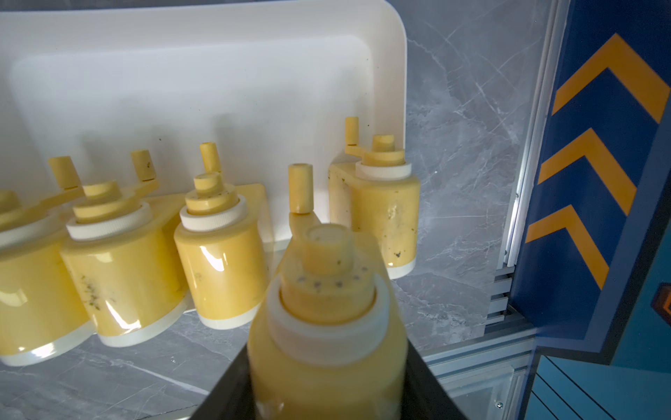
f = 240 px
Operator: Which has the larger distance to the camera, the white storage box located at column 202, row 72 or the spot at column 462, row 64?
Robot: the spot at column 462, row 64
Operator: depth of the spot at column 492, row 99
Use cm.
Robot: about 22.3 centimetres
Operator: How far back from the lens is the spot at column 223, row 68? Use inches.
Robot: about 6.8 inches
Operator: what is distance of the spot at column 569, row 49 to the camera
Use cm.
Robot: about 26.4 centimetres
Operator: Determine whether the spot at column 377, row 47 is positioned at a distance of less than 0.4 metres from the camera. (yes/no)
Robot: yes
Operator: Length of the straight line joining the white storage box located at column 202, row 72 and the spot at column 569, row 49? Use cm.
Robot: about 38.2 centimetres
